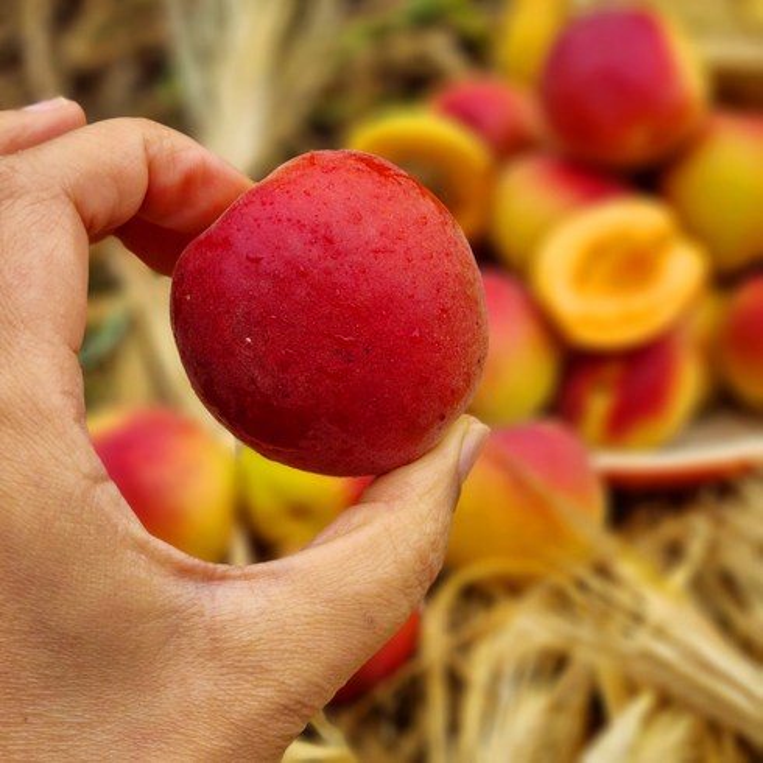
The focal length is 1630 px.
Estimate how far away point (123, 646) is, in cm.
21.5
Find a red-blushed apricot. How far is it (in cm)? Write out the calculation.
Position in the image: (334, 316)
Edge pixels: (281, 167), (386, 469)
Size in the image = √((386 - 281)² + (469 - 167)²) = 320 px
Real size ≈ 4.6 cm
Distance = focal length × real size / size in the image = 1630 × 4.6 / 320 = 23.4 cm
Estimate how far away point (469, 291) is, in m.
0.24
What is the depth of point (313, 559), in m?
0.23
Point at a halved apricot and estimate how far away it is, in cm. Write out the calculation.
Position in the image: (618, 273)
Edge pixels: (537, 296), (703, 249)
Size in the image = √((703 - 537)² + (296 - 249)²) = 173 px
Real size ≈ 5.1 cm
Distance = focal length × real size / size in the image = 1630 × 5.1 / 173 = 48.1 cm
